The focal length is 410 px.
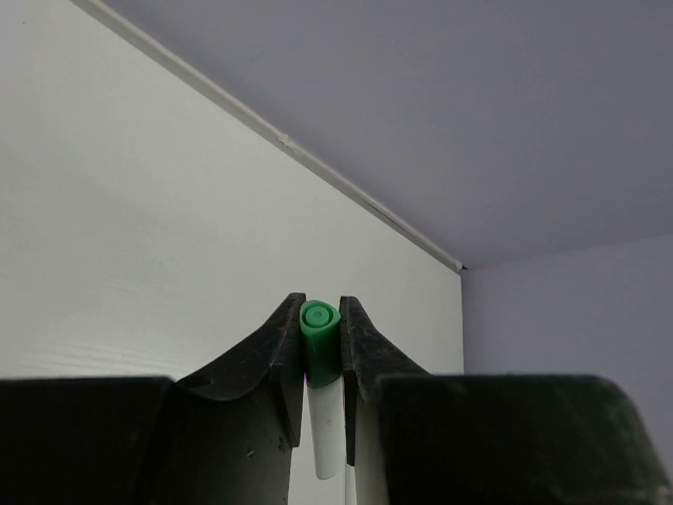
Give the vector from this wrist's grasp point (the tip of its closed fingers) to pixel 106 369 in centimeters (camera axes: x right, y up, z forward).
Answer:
(-18.2, -7.4, 18.0)

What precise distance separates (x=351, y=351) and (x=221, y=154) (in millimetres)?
423

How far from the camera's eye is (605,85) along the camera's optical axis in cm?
43.6

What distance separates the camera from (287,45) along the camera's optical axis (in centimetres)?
43.3

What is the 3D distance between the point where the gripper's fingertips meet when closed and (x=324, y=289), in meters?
0.401

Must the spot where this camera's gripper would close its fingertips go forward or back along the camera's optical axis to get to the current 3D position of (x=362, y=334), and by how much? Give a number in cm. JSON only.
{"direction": "back", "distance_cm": 4.7}

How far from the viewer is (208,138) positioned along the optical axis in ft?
1.497

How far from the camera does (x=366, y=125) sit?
0.534m

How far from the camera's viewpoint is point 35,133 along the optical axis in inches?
12.82

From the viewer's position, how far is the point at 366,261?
63.7 centimetres

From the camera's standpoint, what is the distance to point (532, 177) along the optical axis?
1.966 feet

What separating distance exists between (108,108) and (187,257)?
15.3 centimetres

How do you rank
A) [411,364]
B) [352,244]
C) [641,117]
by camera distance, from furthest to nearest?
[352,244] → [641,117] → [411,364]

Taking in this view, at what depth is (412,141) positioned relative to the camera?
55.4 cm

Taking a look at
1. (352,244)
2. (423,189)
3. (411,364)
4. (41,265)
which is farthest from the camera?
(423,189)

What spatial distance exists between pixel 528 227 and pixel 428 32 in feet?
1.481

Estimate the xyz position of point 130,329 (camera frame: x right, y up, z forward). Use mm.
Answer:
(-179, -61, 350)

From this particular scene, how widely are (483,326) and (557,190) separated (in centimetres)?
34.8

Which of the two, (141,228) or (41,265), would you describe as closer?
(41,265)

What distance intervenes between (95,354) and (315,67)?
35.8 centimetres

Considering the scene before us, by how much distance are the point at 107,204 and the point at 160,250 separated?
6.0cm

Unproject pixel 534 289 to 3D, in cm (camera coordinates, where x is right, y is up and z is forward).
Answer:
(39.2, -6.3, 82.3)

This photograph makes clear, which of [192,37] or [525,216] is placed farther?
[525,216]

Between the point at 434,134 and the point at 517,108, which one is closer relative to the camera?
the point at 517,108

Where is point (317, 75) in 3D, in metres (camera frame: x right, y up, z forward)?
(-0.026, 0.208, 0.465)

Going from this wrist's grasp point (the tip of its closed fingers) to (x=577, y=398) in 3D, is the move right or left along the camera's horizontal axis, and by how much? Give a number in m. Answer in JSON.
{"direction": "right", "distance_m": 0.025}

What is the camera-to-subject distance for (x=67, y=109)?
0.348 meters
